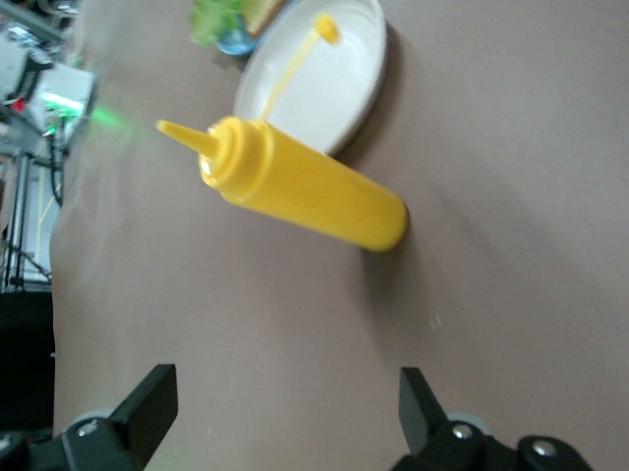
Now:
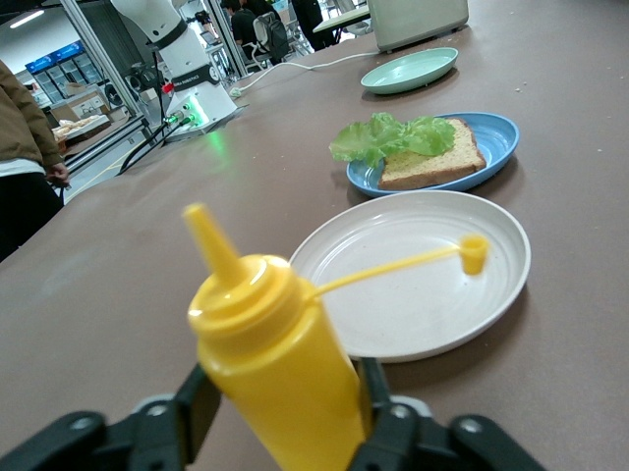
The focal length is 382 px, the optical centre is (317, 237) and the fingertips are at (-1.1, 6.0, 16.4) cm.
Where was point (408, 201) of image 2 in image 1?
[280, 36]
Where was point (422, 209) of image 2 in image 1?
[293, 34]
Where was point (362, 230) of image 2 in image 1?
[264, 83]
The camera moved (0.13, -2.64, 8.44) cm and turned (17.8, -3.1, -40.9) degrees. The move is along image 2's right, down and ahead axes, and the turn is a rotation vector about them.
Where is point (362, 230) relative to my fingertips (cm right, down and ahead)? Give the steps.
In image 1: (264, 83)
Lens distortion: small
With the camera's turn undone = (264, 83) rotated by (-17.8, 3.1, 40.9) degrees = (353, 210)
Shift in y = 210 − 230 = -20 px
Pixels from centre = 210 − 237 = -27 px
Depth = (focal length × move down − pixels from centre × move ahead) / shift = (382 × (-2.64) − (-27) × 8.44) / (-20) = (-1008.48 − (-227.88)) / (-20) = -780.6 / (-20) = 39.0 cm
Right of the camera = (x − centre x) × depth / focal length = (362 − 317) × 39.0 / 382 = 4.6 cm
Down from the camera = (y − centre y) × depth / focal length = (230 − 237) × 39.0 / 382 = -0.7 cm
From the fingertips = (right, down, depth) − fingertips = (4.6, -0.7, 39.0) − (-1.1, 6.0, 16.4) = (5.7, -6.7, 22.6) cm
Between the fingers? no
